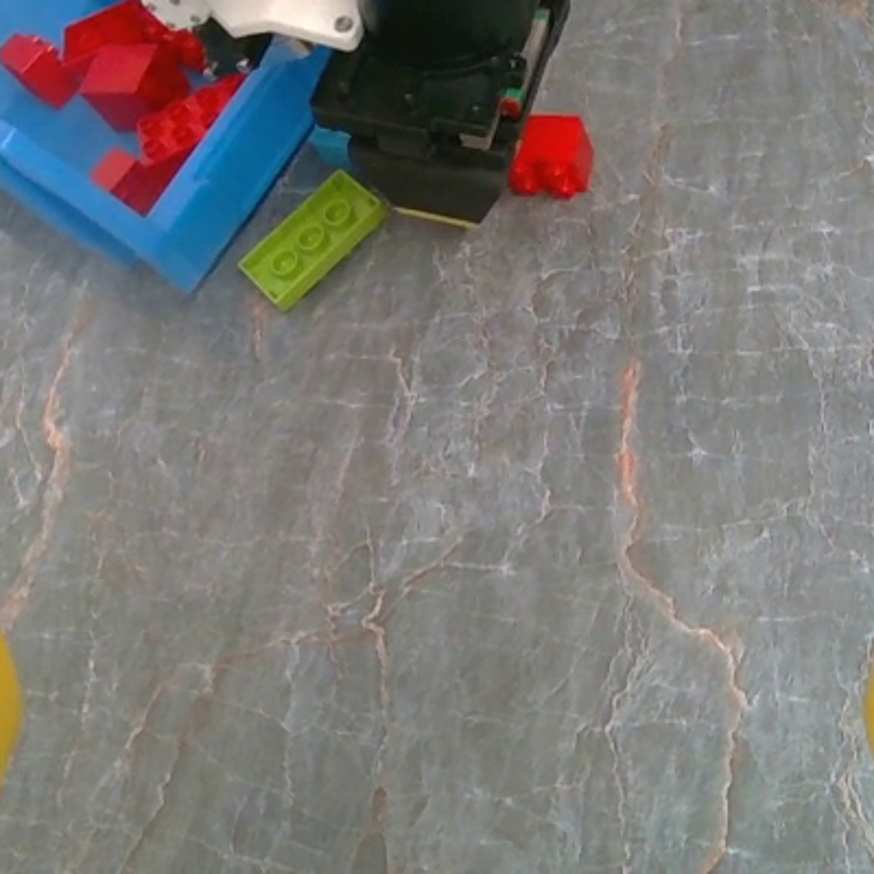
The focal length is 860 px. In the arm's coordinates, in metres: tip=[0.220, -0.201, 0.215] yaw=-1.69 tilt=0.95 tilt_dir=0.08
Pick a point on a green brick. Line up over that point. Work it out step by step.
Green brick: pixel (339, 217)
Spot straight below the gripper: (624, 749)
Gap right in the picture: about -0.102 m
Gap up in the picture: about 0.218 m
Picture right, in the arm's axes = (cos(yaw), sin(yaw)) = (cos(-1.69), sin(-1.69)) = (-0.119, -0.993)
Picture up, in the arm's axes = (-sin(yaw), cos(yaw)) = (0.993, -0.119)
Move = gap right * picture right + gap up * picture up = -0.102 * (-0.119, -0.993) + 0.218 * (0.993, -0.119) = (0.229, 0.075) m
Target = tip + move = (0.220, -0.201) + (0.229, 0.075) = (0.449, -0.126) m
Length of the move = sqrt(0.229^2 + 0.075^2) = 0.241 m
Already lined up (within 0.02 m)? 0.241 >= 0.02, so no
